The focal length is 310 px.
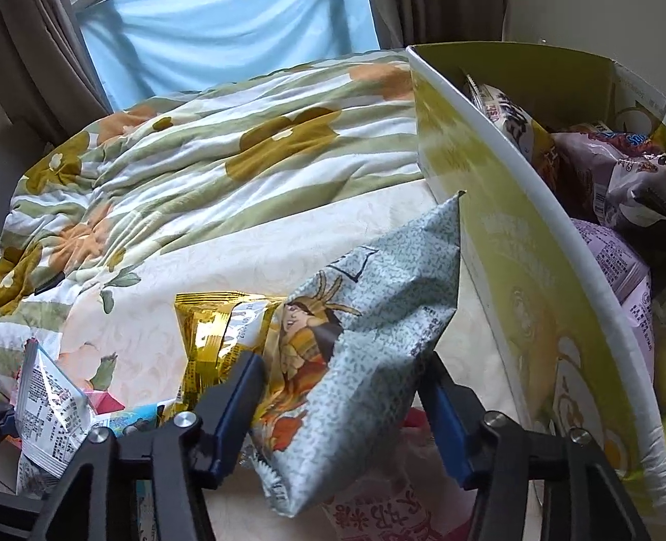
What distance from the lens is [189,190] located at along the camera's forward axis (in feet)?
2.09

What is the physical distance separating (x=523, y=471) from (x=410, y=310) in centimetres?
6.2

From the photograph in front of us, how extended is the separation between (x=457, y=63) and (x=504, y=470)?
25.5 cm

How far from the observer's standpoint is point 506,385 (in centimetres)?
16.4

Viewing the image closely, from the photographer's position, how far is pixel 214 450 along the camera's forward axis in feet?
0.22

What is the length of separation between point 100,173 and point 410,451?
3.670ft

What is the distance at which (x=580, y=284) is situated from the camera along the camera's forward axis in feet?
0.25

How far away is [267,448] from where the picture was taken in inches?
3.28

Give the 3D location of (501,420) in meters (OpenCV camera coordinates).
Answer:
(0.047, 0.041, 0.070)

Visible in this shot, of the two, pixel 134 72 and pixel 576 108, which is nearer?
pixel 576 108

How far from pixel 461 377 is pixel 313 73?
914mm

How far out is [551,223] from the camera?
0.281 feet

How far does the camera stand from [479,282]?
0.635 feet

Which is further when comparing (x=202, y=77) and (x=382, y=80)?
(x=202, y=77)

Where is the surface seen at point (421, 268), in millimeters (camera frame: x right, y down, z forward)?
(29, -1, 99)

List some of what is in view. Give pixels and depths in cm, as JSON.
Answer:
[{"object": "green box", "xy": [530, 217], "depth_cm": 10.0}, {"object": "grey speckled packet", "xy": [367, 339], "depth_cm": 9.3}]

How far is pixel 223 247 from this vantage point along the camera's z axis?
27.7 cm

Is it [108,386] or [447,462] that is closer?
[447,462]
